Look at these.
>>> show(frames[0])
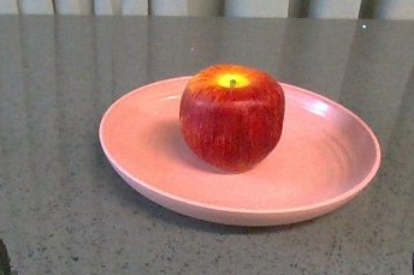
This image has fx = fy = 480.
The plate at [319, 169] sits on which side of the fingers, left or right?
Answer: right
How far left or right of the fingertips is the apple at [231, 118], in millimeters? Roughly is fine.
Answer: right by 36
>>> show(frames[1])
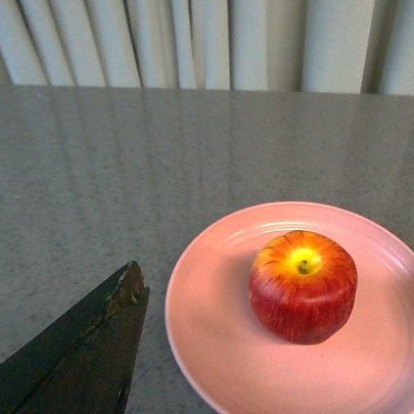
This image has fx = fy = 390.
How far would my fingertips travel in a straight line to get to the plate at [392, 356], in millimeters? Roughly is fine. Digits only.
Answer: 200
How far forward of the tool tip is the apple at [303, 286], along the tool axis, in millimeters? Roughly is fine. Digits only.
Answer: 92
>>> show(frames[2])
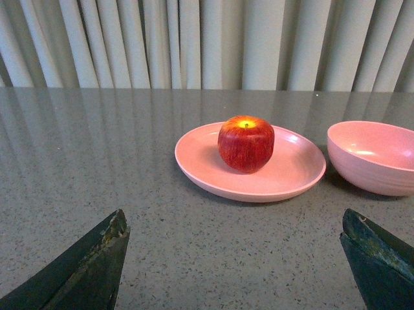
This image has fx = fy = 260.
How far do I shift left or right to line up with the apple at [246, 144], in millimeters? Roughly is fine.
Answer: right by 37
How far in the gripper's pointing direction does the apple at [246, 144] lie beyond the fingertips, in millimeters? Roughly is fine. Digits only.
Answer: 191
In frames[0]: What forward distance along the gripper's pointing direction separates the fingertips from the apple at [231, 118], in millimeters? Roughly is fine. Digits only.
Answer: 191
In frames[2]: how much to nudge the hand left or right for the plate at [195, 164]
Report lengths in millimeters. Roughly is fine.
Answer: left by 24
